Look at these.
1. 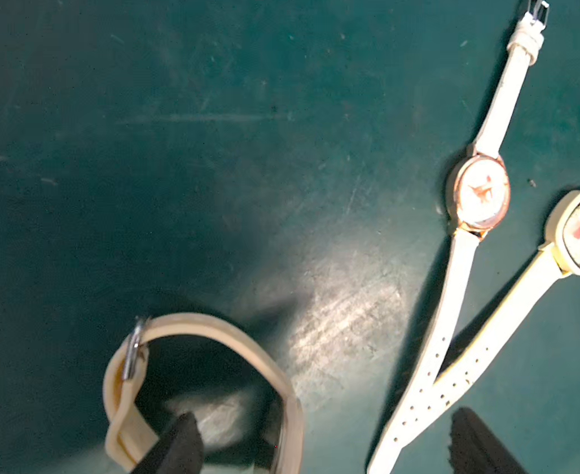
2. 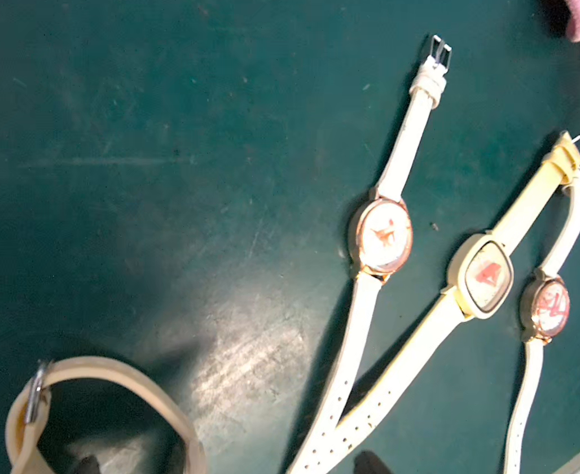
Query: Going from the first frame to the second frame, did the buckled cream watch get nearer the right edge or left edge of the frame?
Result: Left edge
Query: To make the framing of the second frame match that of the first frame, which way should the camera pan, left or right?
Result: Left
